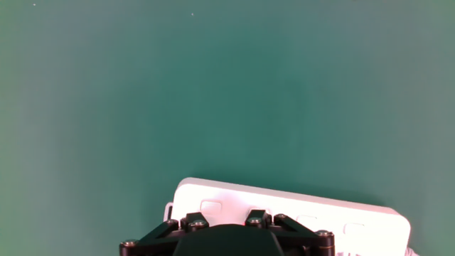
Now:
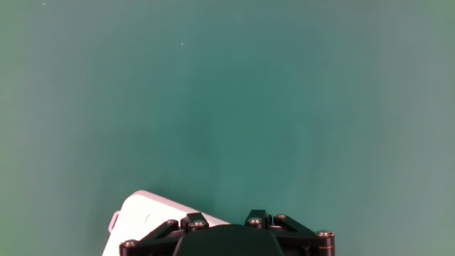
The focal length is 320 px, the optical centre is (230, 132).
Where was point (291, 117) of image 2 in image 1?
[326, 67]
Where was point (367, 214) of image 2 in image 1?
[424, 150]
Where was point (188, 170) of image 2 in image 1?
[229, 146]
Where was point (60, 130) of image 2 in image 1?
[89, 135]
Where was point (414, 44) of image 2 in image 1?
out of view
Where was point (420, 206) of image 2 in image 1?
out of view
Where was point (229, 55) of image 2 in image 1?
[246, 14]
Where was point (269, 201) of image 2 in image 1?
[320, 160]
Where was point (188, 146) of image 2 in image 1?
[224, 122]
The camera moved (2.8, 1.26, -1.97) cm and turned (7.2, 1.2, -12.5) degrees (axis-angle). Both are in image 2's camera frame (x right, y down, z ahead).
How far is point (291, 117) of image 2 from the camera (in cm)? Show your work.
Match in image 1: (326, 67)
Lens distortion: small
Without the rotation = (326, 67) rotated by (-7.2, -1.2, 12.5) degrees = (325, 129)
Disparity in x = 325 − 291 = 34 px
Pixels from centre = 325 − 230 = 95 px
Depth = (focal length × move right − pixels from centre × move ahead) / disparity = (320 × 2.8 − 95 × (-1.97)) / 34 = (896 − (-187.15)) / 34 = 1083.15 / 34 = 31.9 cm
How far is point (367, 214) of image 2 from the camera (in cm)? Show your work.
Match in image 1: (424, 150)
Lens distortion: small
Without the rotation = (424, 150) rotated by (-7.2, -1.2, 12.5) degrees = (406, 232)
Disparity in x = 406 − 367 = 39 px
Pixels from centre = 406 − 230 = 176 px
Depth = (focal length × move right − pixels from centre × move ahead) / disparity = (320 × 2.8 − 176 × (-1.97)) / 39 = (896 − (-346.72)) / 39 = 1242.72 / 39 = 31.9 cm
